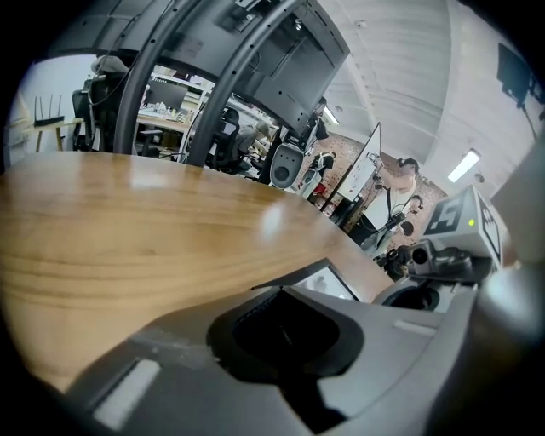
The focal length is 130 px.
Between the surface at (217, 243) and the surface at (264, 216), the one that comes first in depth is the surface at (217, 243).
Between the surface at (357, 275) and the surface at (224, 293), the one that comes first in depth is the surface at (224, 293).
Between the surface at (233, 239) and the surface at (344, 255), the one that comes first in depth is the surface at (233, 239).
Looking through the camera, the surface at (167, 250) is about 0.10 m away.
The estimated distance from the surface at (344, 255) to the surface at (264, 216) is 0.22 m.
